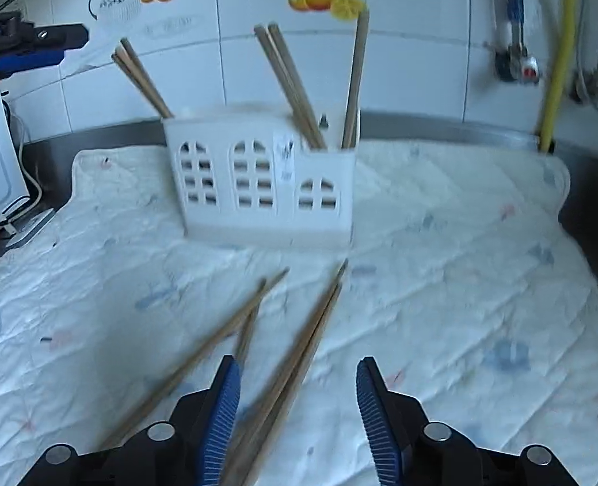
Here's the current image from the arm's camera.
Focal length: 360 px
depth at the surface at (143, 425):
19.8 cm
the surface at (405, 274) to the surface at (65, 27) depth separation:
16.7 cm
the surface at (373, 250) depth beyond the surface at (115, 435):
17.5 cm
